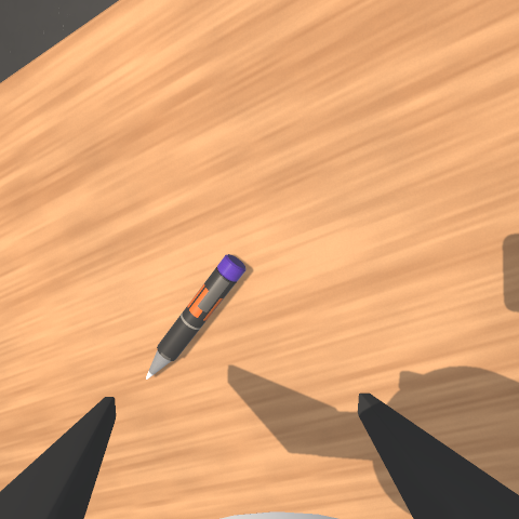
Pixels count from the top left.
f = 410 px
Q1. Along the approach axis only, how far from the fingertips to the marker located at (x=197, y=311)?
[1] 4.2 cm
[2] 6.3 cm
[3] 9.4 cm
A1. [2] 6.3 cm

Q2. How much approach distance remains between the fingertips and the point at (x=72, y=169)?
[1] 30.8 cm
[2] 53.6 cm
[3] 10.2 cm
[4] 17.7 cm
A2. [3] 10.2 cm

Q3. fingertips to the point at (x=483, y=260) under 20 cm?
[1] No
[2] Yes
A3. [2] Yes

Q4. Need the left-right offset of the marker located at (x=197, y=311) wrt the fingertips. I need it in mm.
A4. Left 17 mm.

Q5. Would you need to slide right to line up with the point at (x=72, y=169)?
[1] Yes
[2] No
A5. [2] No

